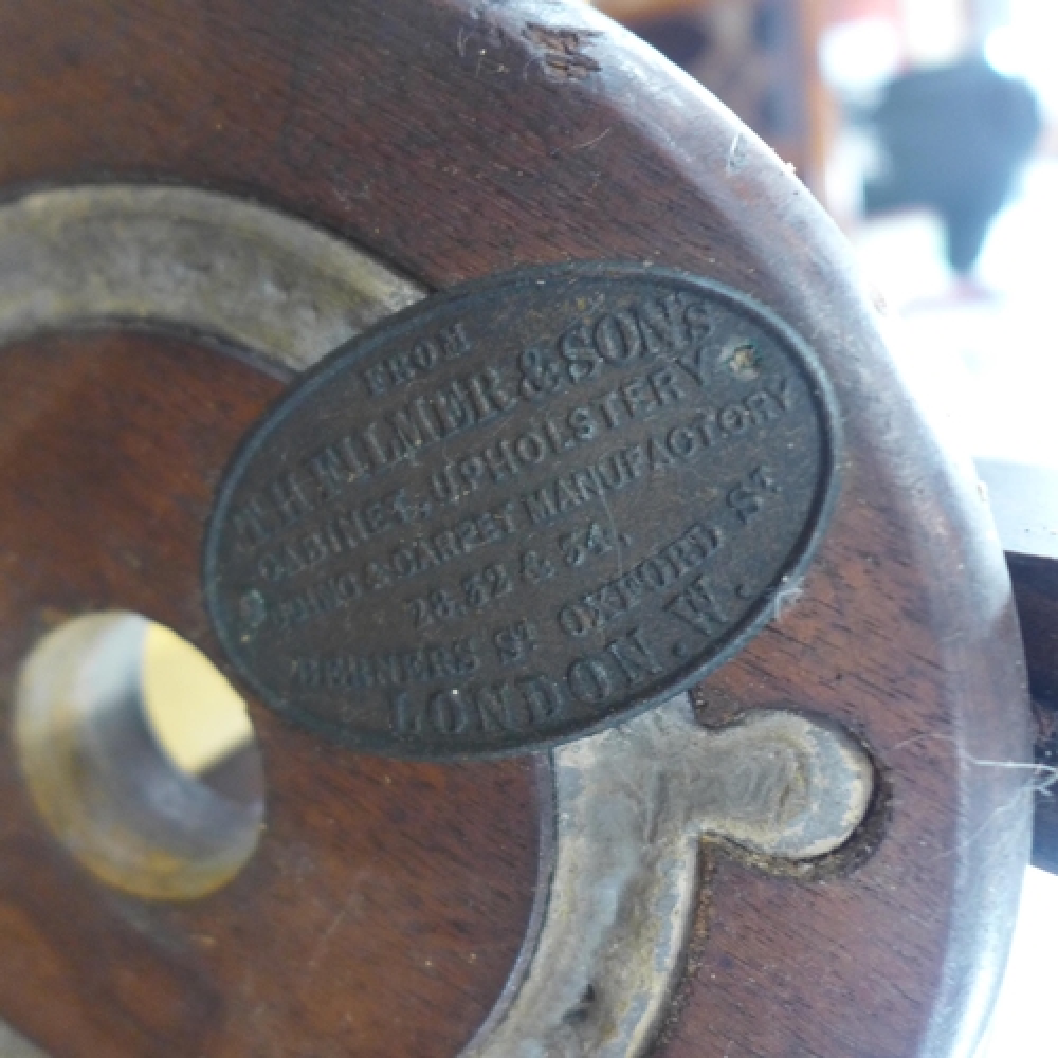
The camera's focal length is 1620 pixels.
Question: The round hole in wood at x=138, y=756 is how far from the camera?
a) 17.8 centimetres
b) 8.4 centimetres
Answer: a

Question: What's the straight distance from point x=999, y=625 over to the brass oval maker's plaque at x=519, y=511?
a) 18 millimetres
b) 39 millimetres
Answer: b

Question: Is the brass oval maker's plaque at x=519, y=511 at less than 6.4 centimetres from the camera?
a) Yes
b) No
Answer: b

